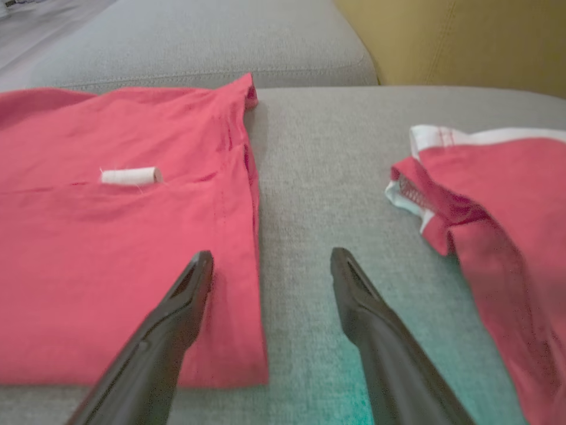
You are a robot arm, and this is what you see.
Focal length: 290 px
The range from the camera to the yellow backrest at pixel [479, 41] is 36 centimeters.
The nearer to the camera, of point [180, 19] and the small white tag at pixel [131, 175], is the small white tag at pixel [131, 175].
Of point [161, 26] and point [477, 394], the lower depth value goes to point [477, 394].
Point [338, 171] sits 17 centimeters from the camera.
The camera is separated from point [119, 152] by 18 centimeters.
Measured from the camera, point [311, 228] is 14 centimeters away.
